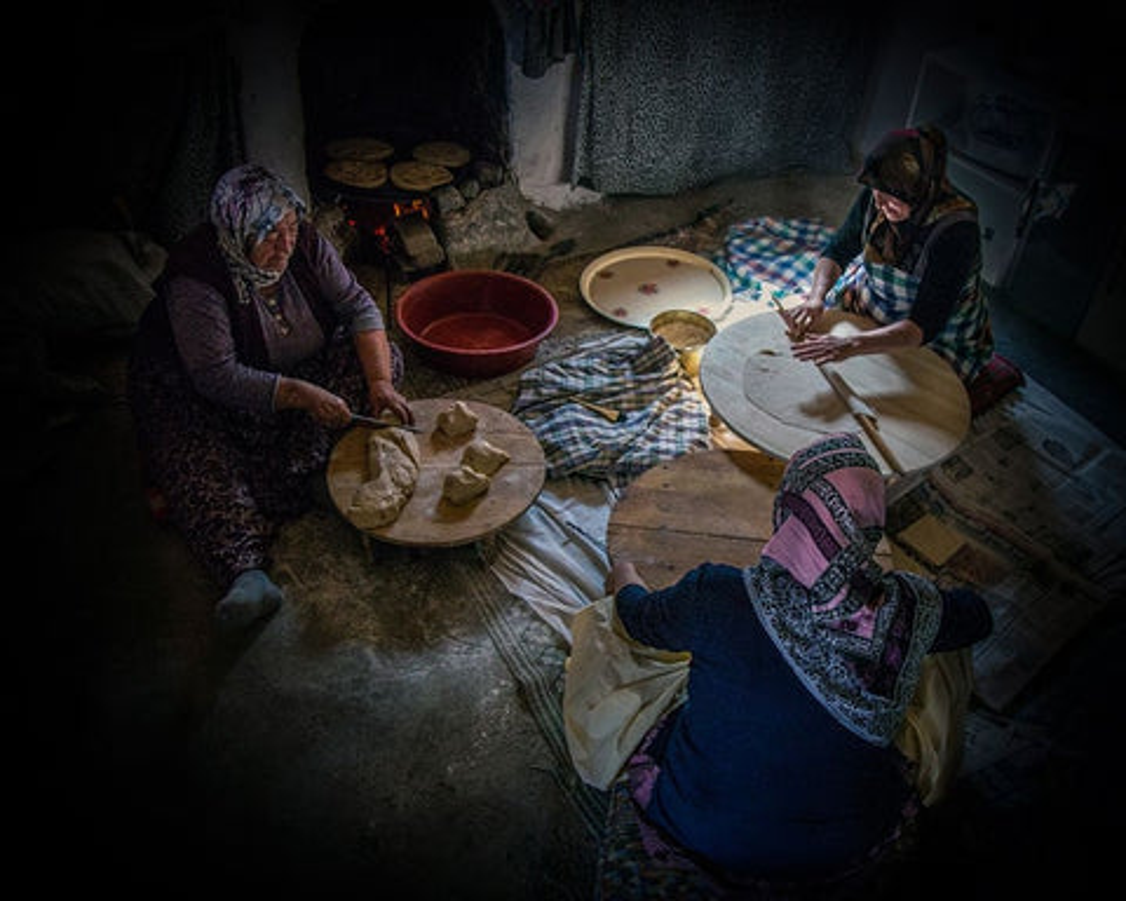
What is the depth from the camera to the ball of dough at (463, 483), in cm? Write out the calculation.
Edges: (442, 487), (490, 487)
Real size across the line of sight: about 18.4 cm
Size in the image = 490 - 442 = 48 px
Focal length: about 730 px
Distance = focal length * real size / size in the image = 730 * 18.4 / 48 = 279.8 cm
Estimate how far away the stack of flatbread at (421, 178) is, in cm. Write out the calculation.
Edges: (388, 172), (452, 181)
Real size across the line of sight: about 38.4 cm
Size in the image = sqrt((452 - 388)^2 + (181 - 172)^2) = 65 px
Distance = focal length * real size / size in the image = 730 * 38.4 / 65 = 431.3 cm
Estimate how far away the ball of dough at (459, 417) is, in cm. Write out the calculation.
Edges: (436, 419), (478, 419)
Real size across the line of sight: about 17.3 cm
Size in the image = 478 - 436 = 42 px
Distance = focal length * real size / size in the image = 730 * 17.3 / 42 = 300.7 cm
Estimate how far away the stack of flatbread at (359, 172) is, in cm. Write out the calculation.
Edges: (323, 171), (388, 177)
Real size across the line of sight: about 38.3 cm
Size in the image = sqrt((388 - 323)^2 + (177 - 171)^2) = 65 px
Distance = focal length * real size / size in the image = 730 * 38.3 / 65 = 430.1 cm
